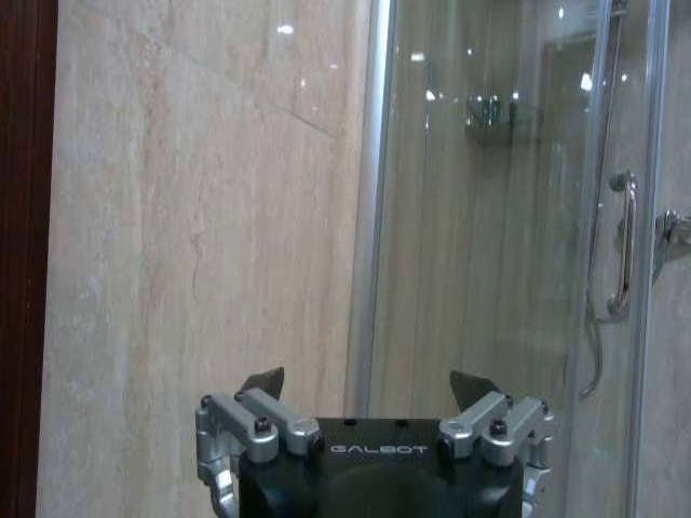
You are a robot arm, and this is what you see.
Estimate the distance between the camera and the spot at pixel [469, 465]. (in mm) No need to be exact. Reply in plain English.
The depth is 115 millimeters.
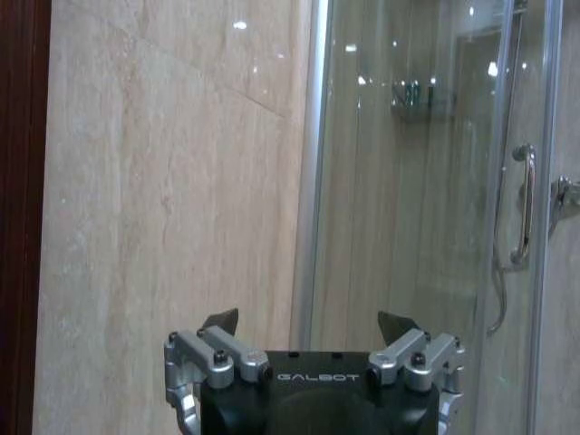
Estimate the distance between the camera and the spot at pixel [324, 207]. (in mm) No need to be exact. Reply in plain English.
The depth is 699 millimeters.
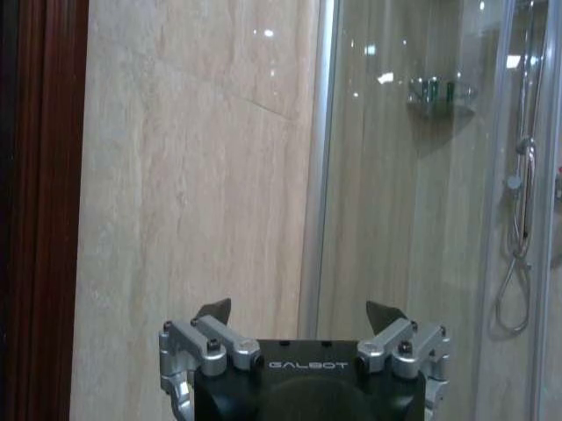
Estimate the distance between the camera and the spot at pixel [88, 314]. (in mm) No need to be exact. Reply in plain English.
The depth is 394 millimeters.
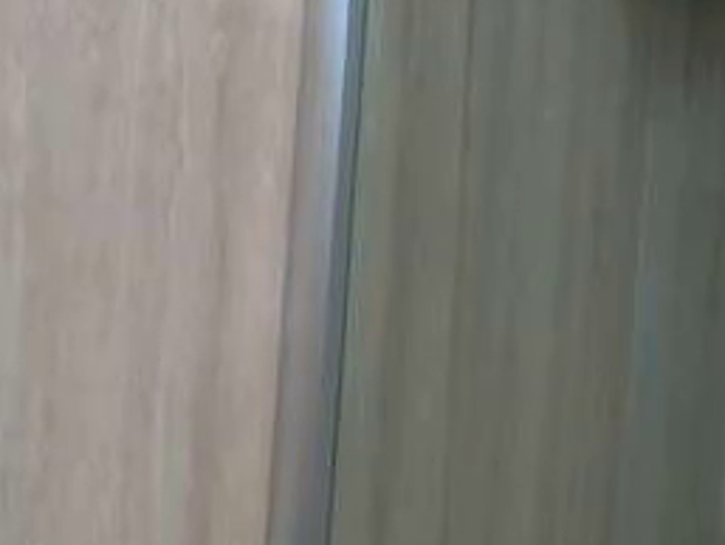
Estimate the distance between the camera and the spot at pixel [382, 238]. (in mm) No need to be exact. Reply in plain English.
The depth is 725 millimeters.
